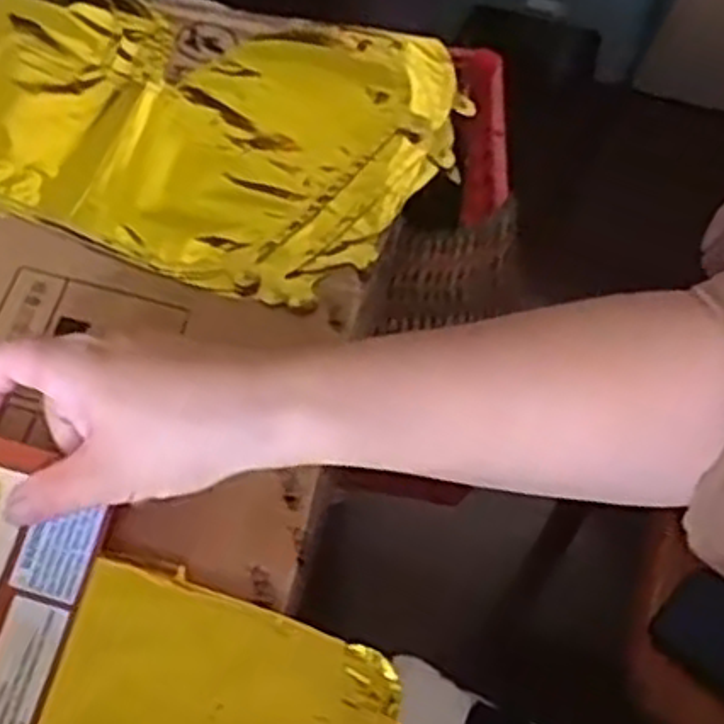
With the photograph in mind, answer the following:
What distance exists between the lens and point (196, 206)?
538mm

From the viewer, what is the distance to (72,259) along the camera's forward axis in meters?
0.50

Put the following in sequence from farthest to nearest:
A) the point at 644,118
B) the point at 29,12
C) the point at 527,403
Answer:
the point at 644,118, the point at 29,12, the point at 527,403

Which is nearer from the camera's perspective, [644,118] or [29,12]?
[29,12]

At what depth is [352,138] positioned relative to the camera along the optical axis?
0.59 metres

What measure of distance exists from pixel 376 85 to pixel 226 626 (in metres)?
0.35

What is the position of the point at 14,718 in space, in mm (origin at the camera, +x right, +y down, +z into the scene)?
(-132, 136, 363)

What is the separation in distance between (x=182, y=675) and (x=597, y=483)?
0.592ft

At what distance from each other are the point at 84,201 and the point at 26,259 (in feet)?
0.17

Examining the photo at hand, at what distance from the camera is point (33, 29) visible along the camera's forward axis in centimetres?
59.0

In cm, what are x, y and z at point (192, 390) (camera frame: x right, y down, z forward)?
(-6.4, 1.1, 37.2)

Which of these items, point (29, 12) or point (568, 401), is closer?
point (568, 401)

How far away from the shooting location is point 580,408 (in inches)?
15.49

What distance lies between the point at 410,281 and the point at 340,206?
35.6 cm

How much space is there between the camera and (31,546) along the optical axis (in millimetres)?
398

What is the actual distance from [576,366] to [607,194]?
1927 millimetres

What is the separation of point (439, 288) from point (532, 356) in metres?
0.52

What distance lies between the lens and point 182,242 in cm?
51.9

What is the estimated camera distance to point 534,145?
2.21 meters

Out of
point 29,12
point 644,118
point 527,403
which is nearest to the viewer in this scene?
point 527,403

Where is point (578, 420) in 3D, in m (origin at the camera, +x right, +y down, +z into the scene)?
(0.078, 0.023, 0.396)

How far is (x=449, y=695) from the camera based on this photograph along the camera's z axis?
64.3 centimetres
